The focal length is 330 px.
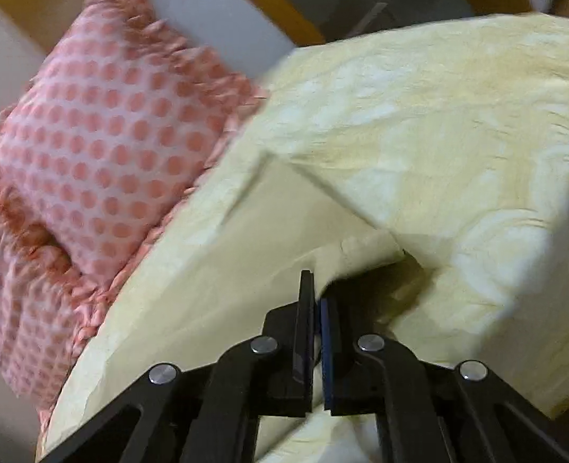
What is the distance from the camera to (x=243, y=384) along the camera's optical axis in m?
0.069

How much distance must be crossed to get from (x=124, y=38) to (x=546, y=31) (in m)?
0.536

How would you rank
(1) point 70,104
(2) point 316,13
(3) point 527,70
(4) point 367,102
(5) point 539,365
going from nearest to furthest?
(5) point 539,365
(3) point 527,70
(4) point 367,102
(1) point 70,104
(2) point 316,13

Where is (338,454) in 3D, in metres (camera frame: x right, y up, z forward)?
(0.016, -0.077, 0.093)

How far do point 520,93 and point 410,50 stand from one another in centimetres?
11.5

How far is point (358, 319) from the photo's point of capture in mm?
95

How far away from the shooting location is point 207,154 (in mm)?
446

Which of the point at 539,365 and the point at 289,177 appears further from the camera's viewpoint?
the point at 289,177

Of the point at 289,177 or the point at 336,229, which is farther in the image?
the point at 289,177

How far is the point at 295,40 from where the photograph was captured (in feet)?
2.041

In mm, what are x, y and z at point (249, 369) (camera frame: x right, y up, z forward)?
(-9, -33, 74)

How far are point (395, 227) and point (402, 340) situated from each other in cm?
4.9

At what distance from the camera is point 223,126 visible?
45.2 centimetres

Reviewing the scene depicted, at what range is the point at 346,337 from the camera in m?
0.087

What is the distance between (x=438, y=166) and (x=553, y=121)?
0.180ft

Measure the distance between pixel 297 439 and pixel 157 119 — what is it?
16.92 inches

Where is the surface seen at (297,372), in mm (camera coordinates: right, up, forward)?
(3, -36, 79)

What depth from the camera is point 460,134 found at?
0.414 feet

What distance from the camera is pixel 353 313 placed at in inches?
3.84

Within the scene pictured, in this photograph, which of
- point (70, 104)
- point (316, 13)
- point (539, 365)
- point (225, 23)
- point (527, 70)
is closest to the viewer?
point (539, 365)

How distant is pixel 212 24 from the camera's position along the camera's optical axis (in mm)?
556

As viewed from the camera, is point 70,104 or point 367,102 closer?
point 367,102

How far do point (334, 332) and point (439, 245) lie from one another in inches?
2.03
